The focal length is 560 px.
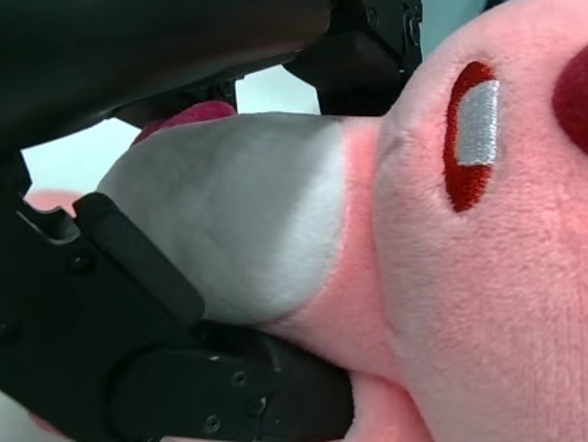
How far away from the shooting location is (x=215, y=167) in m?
0.094

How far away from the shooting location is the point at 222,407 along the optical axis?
90 millimetres

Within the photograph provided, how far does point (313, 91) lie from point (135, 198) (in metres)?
0.254

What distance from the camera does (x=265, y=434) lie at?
9.4 cm

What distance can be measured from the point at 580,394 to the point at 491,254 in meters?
0.019

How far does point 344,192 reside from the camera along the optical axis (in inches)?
3.38

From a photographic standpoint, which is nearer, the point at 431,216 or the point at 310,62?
the point at 431,216

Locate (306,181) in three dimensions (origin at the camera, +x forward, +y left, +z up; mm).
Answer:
(88, -2, 6)

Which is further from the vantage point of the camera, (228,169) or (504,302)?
(228,169)

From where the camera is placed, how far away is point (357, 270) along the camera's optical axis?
0.085 metres

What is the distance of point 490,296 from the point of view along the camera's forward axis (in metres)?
0.069

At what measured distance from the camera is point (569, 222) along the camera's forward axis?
65mm

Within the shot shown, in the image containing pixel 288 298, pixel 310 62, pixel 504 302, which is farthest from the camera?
pixel 310 62

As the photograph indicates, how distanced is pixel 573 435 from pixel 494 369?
0.011m

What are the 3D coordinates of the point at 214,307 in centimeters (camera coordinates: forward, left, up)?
(9.6, 1.3, -1.4)

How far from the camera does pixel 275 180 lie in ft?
0.293

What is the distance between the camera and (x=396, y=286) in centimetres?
8.0

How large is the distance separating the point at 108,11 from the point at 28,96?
1.3cm

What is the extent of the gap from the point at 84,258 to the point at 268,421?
0.129 ft

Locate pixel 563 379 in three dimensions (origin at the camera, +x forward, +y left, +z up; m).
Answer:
(0.062, -0.031, -0.018)

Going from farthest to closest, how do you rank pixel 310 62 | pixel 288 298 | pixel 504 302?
1. pixel 310 62
2. pixel 288 298
3. pixel 504 302

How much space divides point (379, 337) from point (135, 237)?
0.040 metres
